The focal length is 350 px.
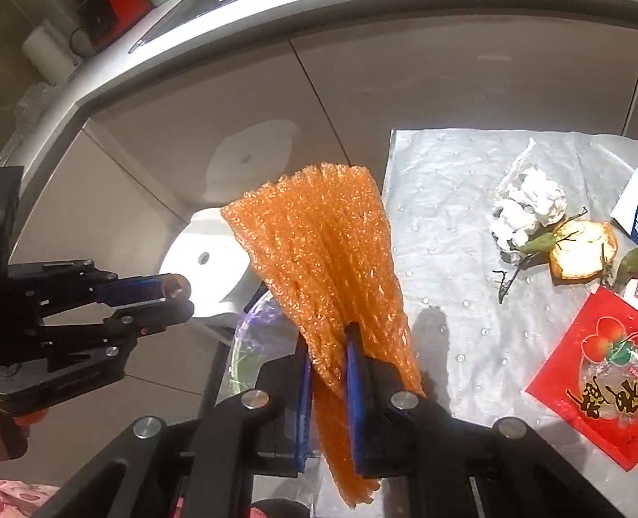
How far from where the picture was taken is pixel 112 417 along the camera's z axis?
0.705 m

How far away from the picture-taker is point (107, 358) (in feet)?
0.493

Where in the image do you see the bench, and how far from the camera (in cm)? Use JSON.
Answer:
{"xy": [442, 190], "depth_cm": 31.2}

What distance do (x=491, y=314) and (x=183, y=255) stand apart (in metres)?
0.748

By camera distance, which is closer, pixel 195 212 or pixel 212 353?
pixel 195 212

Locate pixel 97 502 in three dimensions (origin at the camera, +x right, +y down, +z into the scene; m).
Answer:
(-0.043, 0.047, 0.044)

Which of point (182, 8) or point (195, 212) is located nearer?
point (182, 8)

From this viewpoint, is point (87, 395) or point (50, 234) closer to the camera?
point (50, 234)

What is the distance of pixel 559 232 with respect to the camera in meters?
0.233

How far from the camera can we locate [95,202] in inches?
26.00

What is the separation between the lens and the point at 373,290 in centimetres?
11.8

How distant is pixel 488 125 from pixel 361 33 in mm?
213

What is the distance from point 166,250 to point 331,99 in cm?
62.8

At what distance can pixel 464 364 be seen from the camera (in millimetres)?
238

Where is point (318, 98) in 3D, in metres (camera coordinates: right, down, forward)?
(-0.002, -0.230, 0.464)

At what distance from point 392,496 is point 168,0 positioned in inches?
48.09

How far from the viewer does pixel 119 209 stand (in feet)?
2.368

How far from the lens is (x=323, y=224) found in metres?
0.111

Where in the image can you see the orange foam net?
(329, 259)
